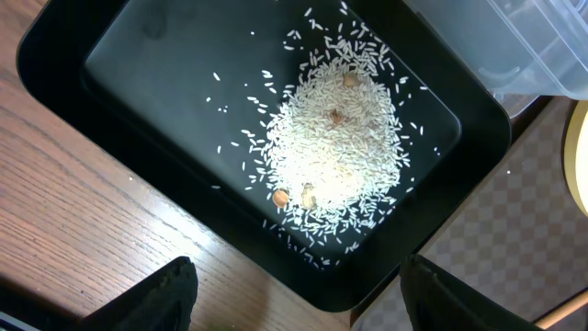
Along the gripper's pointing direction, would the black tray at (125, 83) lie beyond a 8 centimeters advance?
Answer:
yes
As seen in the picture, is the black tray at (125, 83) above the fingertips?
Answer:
yes
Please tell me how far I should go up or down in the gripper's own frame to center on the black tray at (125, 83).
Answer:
3.2 centimeters up
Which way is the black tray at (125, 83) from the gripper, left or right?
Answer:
left
